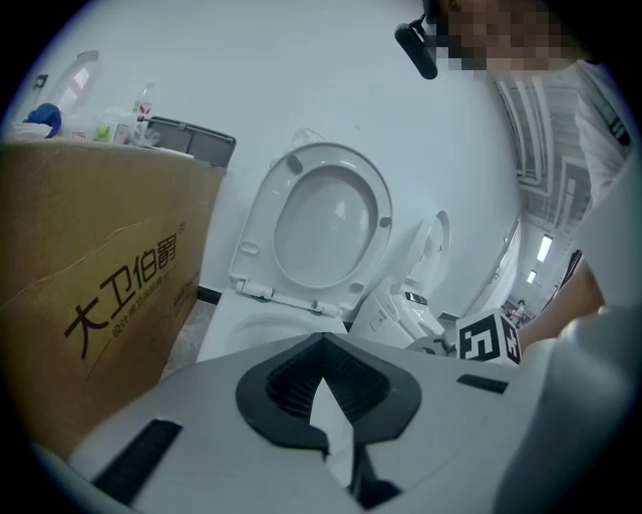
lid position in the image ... (x=326, y=225)
